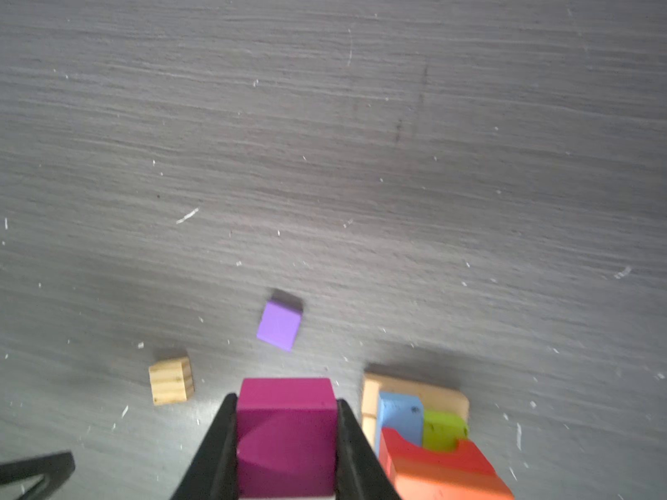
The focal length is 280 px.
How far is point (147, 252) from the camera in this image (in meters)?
0.231

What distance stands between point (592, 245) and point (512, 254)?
0.055 metres

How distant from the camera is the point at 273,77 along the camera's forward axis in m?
0.238

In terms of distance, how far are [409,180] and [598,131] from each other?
14.1 cm

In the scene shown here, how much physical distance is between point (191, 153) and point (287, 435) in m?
0.232

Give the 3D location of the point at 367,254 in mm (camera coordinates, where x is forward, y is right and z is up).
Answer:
(235, 25, -4)

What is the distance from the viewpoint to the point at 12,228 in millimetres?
229

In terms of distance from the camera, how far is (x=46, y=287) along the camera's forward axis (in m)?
0.229

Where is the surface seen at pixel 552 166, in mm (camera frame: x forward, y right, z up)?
(240, 165, 60)

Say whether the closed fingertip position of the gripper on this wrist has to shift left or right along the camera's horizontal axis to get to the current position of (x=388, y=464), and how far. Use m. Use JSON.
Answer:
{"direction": "right", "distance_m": 0.046}

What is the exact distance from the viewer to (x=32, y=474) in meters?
0.153

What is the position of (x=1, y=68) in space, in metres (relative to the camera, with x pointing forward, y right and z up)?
(0.233, -0.326, 0.169)

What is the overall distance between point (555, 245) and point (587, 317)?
5.5 centimetres

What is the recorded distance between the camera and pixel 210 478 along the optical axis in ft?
0.202

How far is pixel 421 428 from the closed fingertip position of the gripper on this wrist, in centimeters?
14.7

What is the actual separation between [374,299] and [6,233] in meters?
0.351

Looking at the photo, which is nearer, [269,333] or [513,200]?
[269,333]

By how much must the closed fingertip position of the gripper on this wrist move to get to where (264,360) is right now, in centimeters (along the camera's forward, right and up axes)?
(13.8, -4.6, -3.7)

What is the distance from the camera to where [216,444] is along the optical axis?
0.070 m

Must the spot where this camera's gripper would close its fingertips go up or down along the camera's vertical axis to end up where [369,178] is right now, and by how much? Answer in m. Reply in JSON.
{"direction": "up", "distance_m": 0.106}

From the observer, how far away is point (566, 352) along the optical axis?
0.236 metres

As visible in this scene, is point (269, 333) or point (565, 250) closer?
point (269, 333)

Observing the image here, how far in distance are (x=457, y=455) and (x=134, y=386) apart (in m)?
0.257

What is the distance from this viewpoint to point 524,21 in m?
0.243
